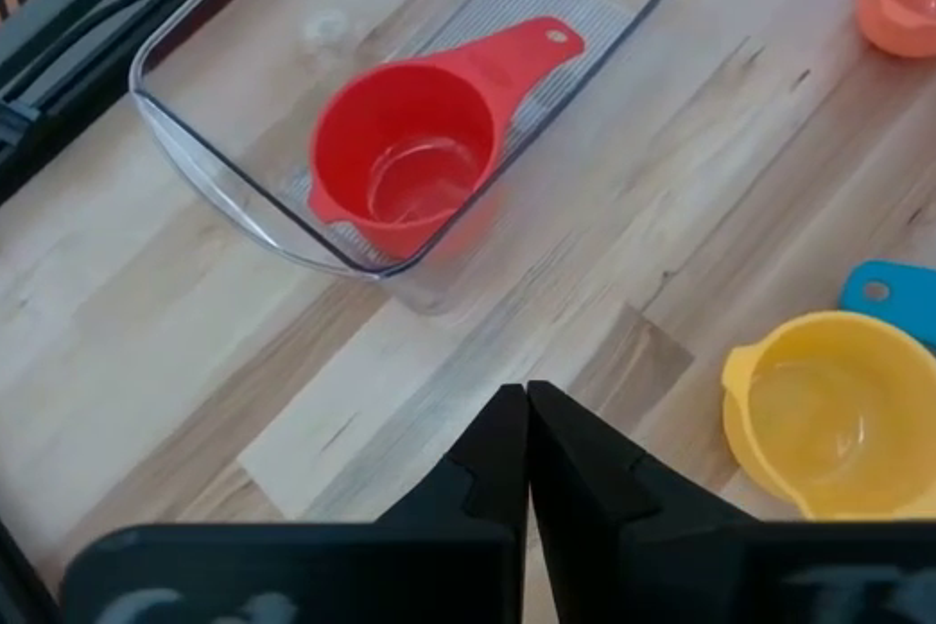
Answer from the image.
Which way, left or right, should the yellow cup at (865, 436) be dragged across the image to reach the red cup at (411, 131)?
left
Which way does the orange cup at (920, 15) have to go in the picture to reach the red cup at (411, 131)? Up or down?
down
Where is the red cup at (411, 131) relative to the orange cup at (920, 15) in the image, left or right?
left
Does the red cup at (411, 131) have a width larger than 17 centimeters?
no
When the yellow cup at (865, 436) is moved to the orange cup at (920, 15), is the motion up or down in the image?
up
